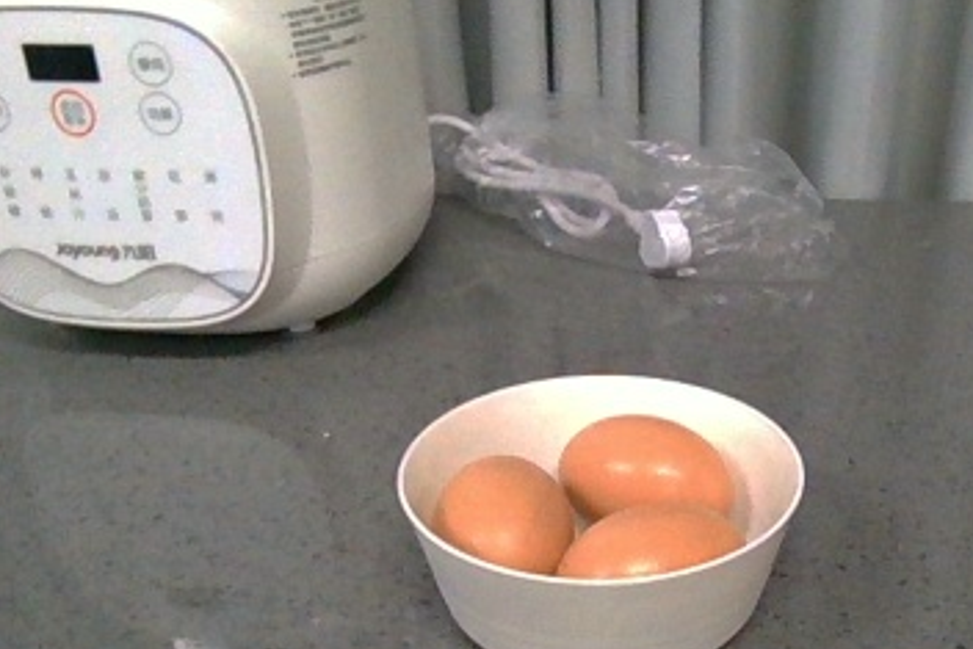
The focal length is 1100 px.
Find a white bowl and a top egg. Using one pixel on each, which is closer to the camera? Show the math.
White bowl: pixel (598, 631), depth: about 28.8 cm
Top egg: pixel (623, 462), depth: about 34.4 cm
Compare the depths: 28.8 < 34.4
Answer: white bowl
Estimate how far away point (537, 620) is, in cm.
29.0
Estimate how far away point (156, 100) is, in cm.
43.2
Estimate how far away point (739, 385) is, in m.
0.48
